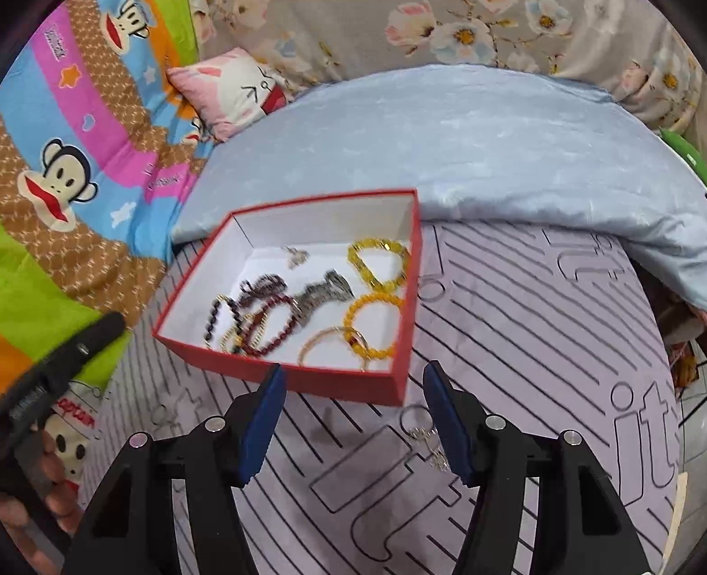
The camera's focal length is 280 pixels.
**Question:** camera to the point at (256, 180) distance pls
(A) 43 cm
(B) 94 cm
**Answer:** A

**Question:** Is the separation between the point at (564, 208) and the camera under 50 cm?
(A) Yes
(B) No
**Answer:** A

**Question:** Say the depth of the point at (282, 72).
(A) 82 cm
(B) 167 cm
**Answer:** A

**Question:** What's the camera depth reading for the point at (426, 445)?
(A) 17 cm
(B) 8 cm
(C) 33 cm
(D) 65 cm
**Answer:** A

